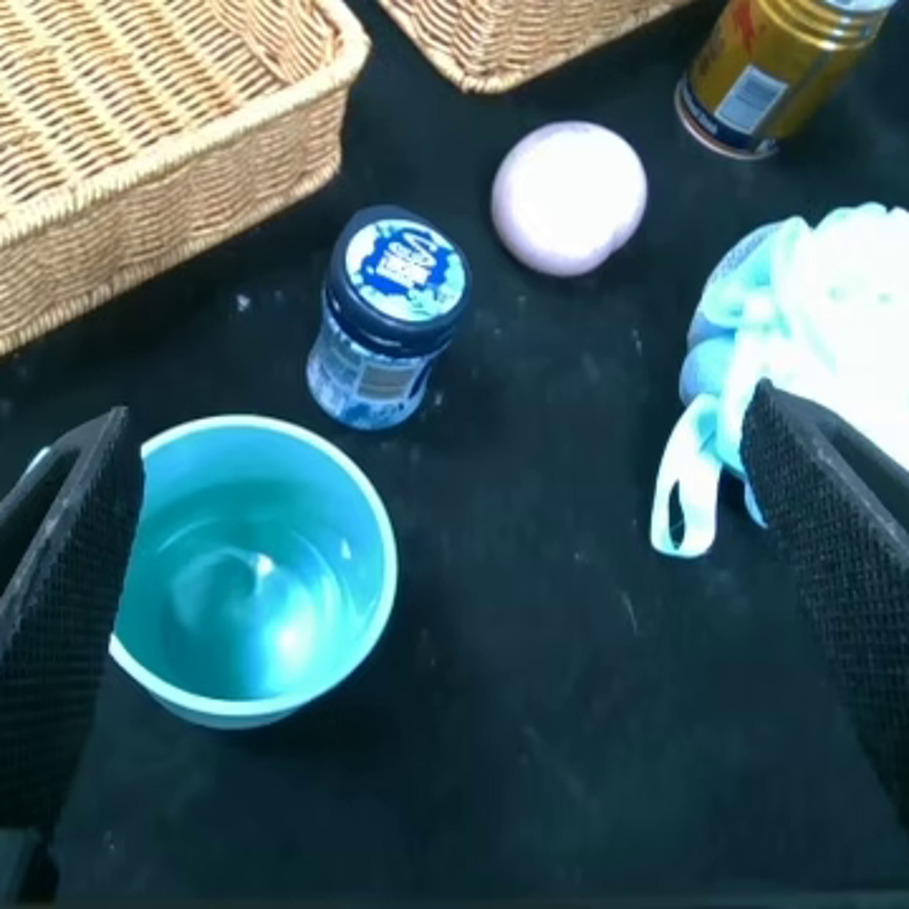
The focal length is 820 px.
To fit around the small blue-lidded jar at <400, 273>, the fingers should spread 44 millimetres.
The teal cup at <258, 589> has a depth from the camera of 292 millimetres.
The camera sees the black cloth at <579, 741> at a depth of 296 millimetres.
